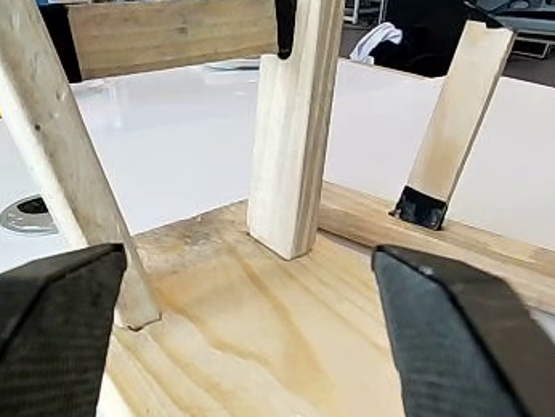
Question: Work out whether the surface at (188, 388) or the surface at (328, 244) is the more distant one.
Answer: The surface at (328, 244)

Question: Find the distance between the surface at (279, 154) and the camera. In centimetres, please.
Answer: 23.7 cm

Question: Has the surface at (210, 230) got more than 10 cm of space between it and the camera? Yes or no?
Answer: Yes

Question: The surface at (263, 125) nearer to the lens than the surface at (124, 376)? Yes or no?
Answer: No

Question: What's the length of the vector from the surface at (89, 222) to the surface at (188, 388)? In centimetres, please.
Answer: 6.7 cm

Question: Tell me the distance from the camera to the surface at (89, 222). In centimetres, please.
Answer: 16.4 cm

